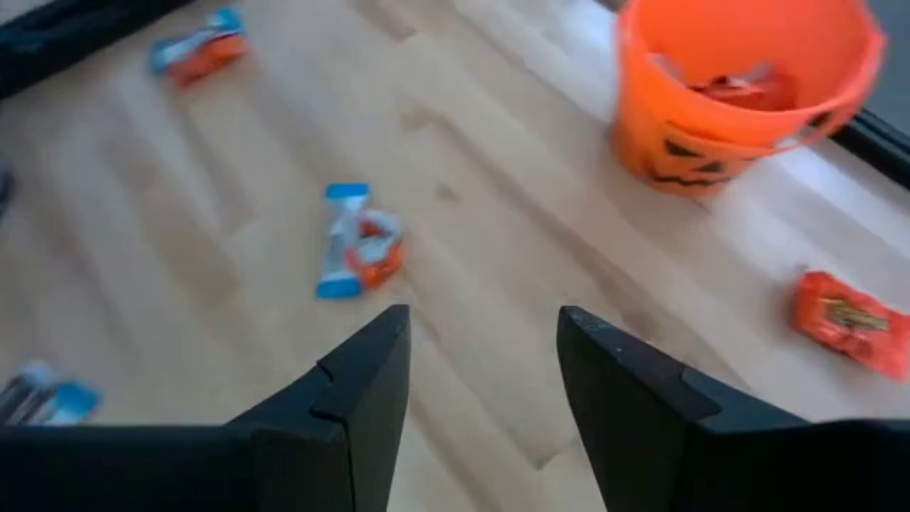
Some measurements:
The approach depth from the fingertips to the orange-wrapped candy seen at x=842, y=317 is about 17.5cm.
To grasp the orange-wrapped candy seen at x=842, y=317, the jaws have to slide right.
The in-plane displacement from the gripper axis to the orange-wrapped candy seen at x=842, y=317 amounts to 25.0cm to the right and 9.2cm down.
